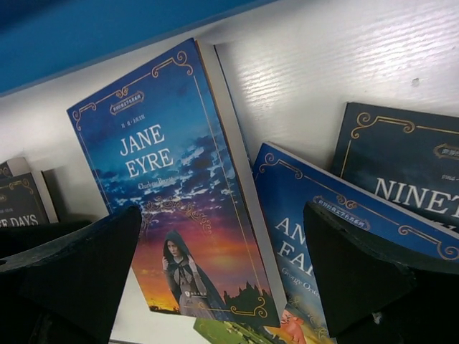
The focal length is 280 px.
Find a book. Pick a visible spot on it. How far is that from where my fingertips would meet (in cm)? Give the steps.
Where the fingertips would meet: pixel (220, 210), depth ≈ 14.9 cm
Book: pixel (397, 153), depth ≈ 17.3 cm
Forward = object depth - fingertip depth = 17.3 - 14.9 = 2.4 cm
Right of the fingertips ≈ 10.8 cm
Down from the fingertips ≈ -3.2 cm
Straight-line distance = √(forward² + right² + down²) = √(2.4² + 10.8² + (-3.2)²) = 11.5 cm
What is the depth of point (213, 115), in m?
0.188
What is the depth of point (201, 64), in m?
0.184
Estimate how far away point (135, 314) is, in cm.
32.8
